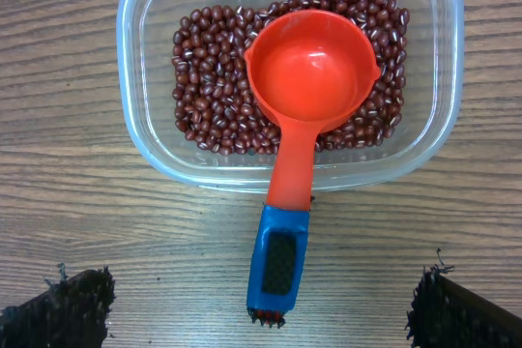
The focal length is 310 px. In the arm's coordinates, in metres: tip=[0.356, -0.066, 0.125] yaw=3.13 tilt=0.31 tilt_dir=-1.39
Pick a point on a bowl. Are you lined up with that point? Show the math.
Bowl: at (347, 168)
Going straight down, the gripper lands at: (272, 242)
Error right in the picture ~ 0.035 m
Error up in the picture ~ 0.029 m
Picture right, in the arm's axes = (cos(yaw), sin(yaw)) = (cos(3.13), sin(3.13)) = (-1.000, 0.012)
Picture up, in the arm's axes = (-sin(yaw), cos(yaw)) = (-0.012, -1.000)
Move = error right * picture right + error up * picture up = 0.035 * (-1.000, 0.012) + 0.029 * (-0.012, -1.000) = (-0.035, -0.029) m
Goal = tip + move = (0.356, -0.066) + (-0.035, -0.029) = (0.321, -0.095) m
Distance to move = sqrt((-0.035)**2 + (-0.029)**2) = 0.045 m
Lined up (within 0.02 m)? 0.045 >= 0.02, so no
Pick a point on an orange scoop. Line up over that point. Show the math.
Orange scoop: at (312, 69)
Going straight down, the gripper lands at: (272, 242)
Error right in the picture ~ 0.019 m
Error up in the picture ~ 0.082 m
Picture right, in the arm's axes = (cos(yaw), sin(yaw)) = (cos(3.13), sin(3.13)) = (-1.000, 0.012)
Picture up, in the arm's axes = (-sin(yaw), cos(yaw)) = (-0.012, -1.000)
Move = error right * picture right + error up * picture up = 0.019 * (-1.000, 0.012) + 0.082 * (-0.012, -1.000) = (-0.020, -0.082) m
Goal = tip + move = (0.356, -0.066) + (-0.020, -0.082) = (0.336, -0.148) m
Distance to move = sqrt((-0.020)**2 + (-0.082)**2) = 0.084 m
Lined up to begin with (within 0.02 m)? 0.084 >= 0.02, so no
